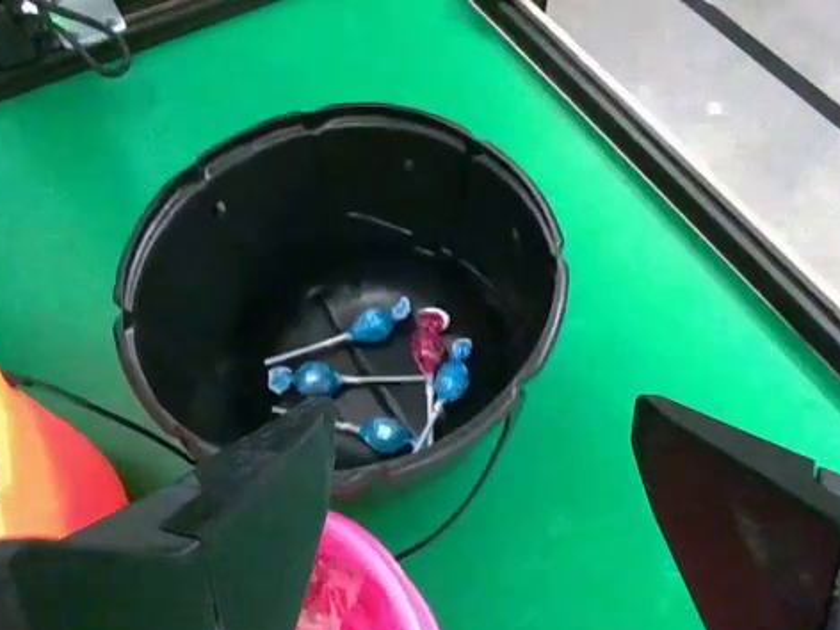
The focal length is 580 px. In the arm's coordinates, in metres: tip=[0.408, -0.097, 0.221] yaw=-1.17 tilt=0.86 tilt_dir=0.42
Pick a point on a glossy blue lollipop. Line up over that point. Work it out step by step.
Glossy blue lollipop: at (371, 328)
Going straight down, the gripper lands at: (468, 563)
Gap right in the picture: about -0.057 m
Gap up in the picture: about 0.130 m
Picture right, in the arm's axes = (cos(yaw), sin(yaw)) = (cos(-1.17), sin(-1.17)) = (0.390, -0.921)
Picture up, in the arm's axes = (-sin(yaw), cos(yaw)) = (0.921, 0.390)
Move = gap right * picture right + gap up * picture up = -0.057 * (0.390, -0.921) + 0.130 * (0.921, 0.390) = (0.098, 0.103) m
Target = tip + move = (0.408, -0.097) + (0.098, 0.103) = (0.506, 0.006) m
Length of the move = sqrt(0.098^2 + 0.103^2) = 0.142 m
Lined up before moving (within 0.02 m)? 0.142 >= 0.02, so no
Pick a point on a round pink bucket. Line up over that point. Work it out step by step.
Round pink bucket: at (363, 604)
Going straight down, the gripper lands at: (468, 563)
Gap right in the picture: about -0.043 m
Gap up in the picture: about -0.024 m
Picture right, in the arm's axes = (cos(yaw), sin(yaw)) = (cos(-1.17), sin(-1.17)) = (0.390, -0.921)
Picture up, in the arm's axes = (-sin(yaw), cos(yaw)) = (0.921, 0.390)
Move = gap right * picture right + gap up * picture up = -0.043 * (0.390, -0.921) + (-0.024) * (0.921, 0.390) = (-0.039, 0.030) m
Target = tip + move = (0.408, -0.097) + (-0.039, 0.030) = (0.369, -0.067) m
Length of the move = sqrt((-0.039)^2 + 0.030^2) = 0.049 m
Lined up before moving (within 0.02 m)? 0.049 >= 0.02, so no
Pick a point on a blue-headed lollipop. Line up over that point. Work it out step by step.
Blue-headed lollipop: at (451, 381)
Going straight down, the gripper lands at: (468, 563)
Gap right in the picture: about -0.008 m
Gap up in the picture: about 0.096 m
Picture right, in the arm's axes = (cos(yaw), sin(yaw)) = (cos(-1.17), sin(-1.17)) = (0.390, -0.921)
Picture up, in the arm's axes = (-sin(yaw), cos(yaw)) = (0.921, 0.390)
Move = gap right * picture right + gap up * picture up = -0.008 * (0.390, -0.921) + 0.096 * (0.921, 0.390) = (0.085, 0.045) m
Target = tip + move = (0.408, -0.097) + (0.085, 0.045) = (0.493, -0.052) m
Length of the move = sqrt(0.085^2 + 0.045^2) = 0.096 m
Lined up before moving (within 0.02 m)? 0.096 >= 0.02, so no
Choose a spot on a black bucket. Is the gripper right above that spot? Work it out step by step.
Black bucket: at (351, 207)
Going straight down, the gripper lands at: (468, 563)
Gap right in the picture: about -0.062 m
Gap up in the picture: about 0.173 m
Picture right, in the arm's axes = (cos(yaw), sin(yaw)) = (cos(-1.17), sin(-1.17)) = (0.390, -0.921)
Picture up, in the arm's axes = (-sin(yaw), cos(yaw)) = (0.921, 0.390)
Move = gap right * picture right + gap up * picture up = -0.062 * (0.390, -0.921) + 0.173 * (0.921, 0.390) = (0.135, 0.125) m
Target = tip + move = (0.408, -0.097) + (0.135, 0.125) = (0.543, 0.028) m
Length of the move = sqrt(0.135^2 + 0.125^2) = 0.184 m
Lined up (within 0.02 m)? 0.184 >= 0.02, so no
